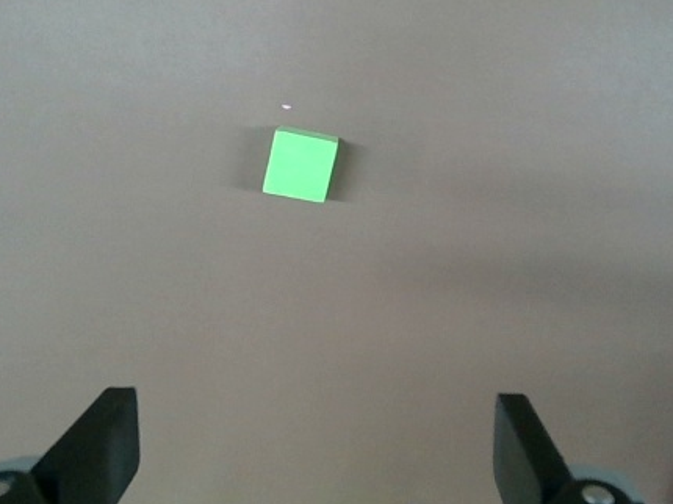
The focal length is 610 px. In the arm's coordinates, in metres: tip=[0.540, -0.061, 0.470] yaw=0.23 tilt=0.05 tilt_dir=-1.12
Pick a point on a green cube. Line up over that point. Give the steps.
Green cube: pixel (299, 165)
Where the gripper would land: (340, 191)
Offset right in the picture: about -0.037 m
Offset up in the picture: about 0.032 m
Picture right, in the arm's axes = (cos(yaw), sin(yaw)) = (cos(0.23), sin(0.23)) = (0.974, 0.228)
Picture up, in the arm's axes = (-sin(yaw), cos(yaw)) = (-0.228, 0.974)
Move = offset right * picture right + offset up * picture up = -0.037 * (0.974, 0.228) + 0.032 * (-0.228, 0.974) = (-0.043, 0.023) m
Goal = tip + move = (0.540, -0.061) + (-0.043, 0.023) = (0.497, -0.038) m
Distance to move = sqrt((-0.043)^2 + 0.023^2) = 0.049 m
Lined up to begin with (within 0.02 m)? 0.049 >= 0.02, so no
